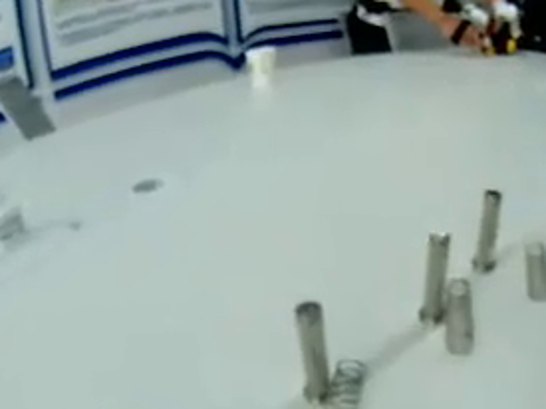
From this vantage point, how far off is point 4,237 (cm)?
38 centimeters
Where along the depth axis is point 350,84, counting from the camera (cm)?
88 centimeters
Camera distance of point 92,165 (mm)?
606 millimeters
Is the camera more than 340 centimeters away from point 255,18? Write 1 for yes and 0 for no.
0
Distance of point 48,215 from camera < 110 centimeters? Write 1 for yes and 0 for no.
1
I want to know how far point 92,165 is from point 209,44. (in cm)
176 centimeters
